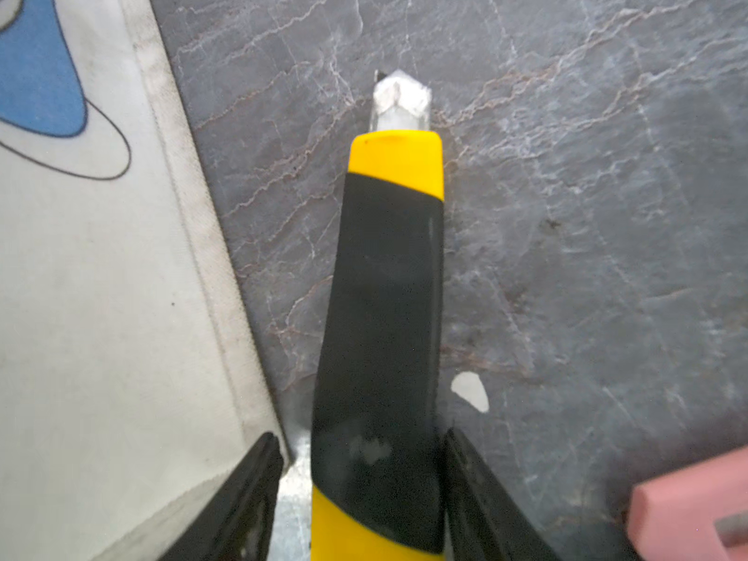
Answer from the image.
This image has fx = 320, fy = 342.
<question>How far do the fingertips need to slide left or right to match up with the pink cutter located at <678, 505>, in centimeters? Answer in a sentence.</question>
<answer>The horizontal offset in the image from the tool tip to the pink cutter located at <678, 505> is 7.5 cm to the right.</answer>
